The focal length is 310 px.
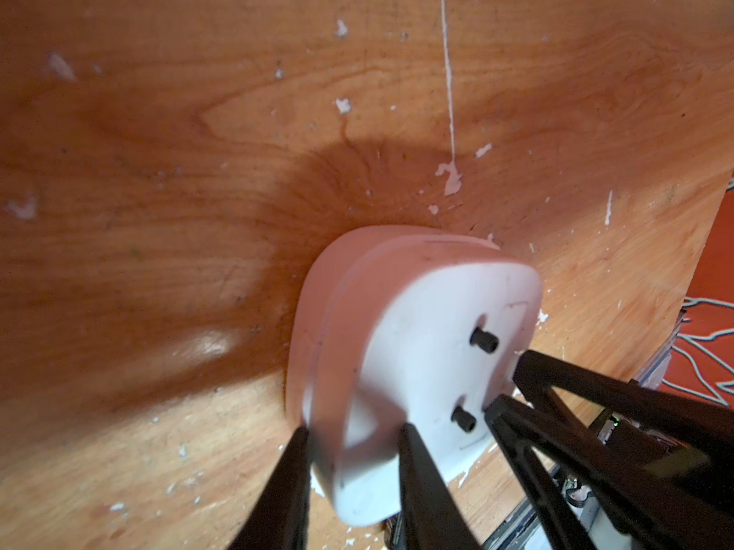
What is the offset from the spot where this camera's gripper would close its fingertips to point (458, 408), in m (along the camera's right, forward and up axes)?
(0.038, 0.020, 0.002)

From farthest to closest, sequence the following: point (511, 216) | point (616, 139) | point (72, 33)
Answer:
point (616, 139) > point (511, 216) > point (72, 33)

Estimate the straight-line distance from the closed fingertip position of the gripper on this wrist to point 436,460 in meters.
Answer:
0.040

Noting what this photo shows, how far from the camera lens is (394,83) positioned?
0.097 meters

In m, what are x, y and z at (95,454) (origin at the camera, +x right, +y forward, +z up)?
(-0.074, 0.082, -0.046)

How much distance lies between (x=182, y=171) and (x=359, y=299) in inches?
2.10

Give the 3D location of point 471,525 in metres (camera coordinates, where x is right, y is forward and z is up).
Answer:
(0.090, 0.278, -0.204)

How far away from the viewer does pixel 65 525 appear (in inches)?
3.30

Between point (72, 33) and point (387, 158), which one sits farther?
point (387, 158)

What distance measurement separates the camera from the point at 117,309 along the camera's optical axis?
0.243ft

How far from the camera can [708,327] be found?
58.8cm

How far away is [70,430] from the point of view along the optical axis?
77 millimetres

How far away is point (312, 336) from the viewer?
9.2 cm

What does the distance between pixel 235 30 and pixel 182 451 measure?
113 millimetres

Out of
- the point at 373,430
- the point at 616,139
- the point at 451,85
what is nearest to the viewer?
the point at 373,430

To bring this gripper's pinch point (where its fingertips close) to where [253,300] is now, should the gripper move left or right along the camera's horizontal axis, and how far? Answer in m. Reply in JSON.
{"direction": "left", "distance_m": 0.031}

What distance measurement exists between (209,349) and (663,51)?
0.972 ft

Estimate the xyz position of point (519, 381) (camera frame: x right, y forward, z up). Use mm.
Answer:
(75, 158, -49)

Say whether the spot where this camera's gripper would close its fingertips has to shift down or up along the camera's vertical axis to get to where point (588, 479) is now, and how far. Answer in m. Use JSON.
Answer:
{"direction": "down", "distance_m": 0.029}

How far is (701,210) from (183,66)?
54.5cm

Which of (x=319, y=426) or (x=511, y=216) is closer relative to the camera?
(x=319, y=426)

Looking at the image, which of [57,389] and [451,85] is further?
[451,85]

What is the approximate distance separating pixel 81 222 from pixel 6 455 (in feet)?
0.186

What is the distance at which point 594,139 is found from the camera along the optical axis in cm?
18.3

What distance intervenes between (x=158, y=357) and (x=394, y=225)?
0.082 metres

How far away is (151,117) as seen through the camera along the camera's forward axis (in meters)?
0.066

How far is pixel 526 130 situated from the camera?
0.472 ft
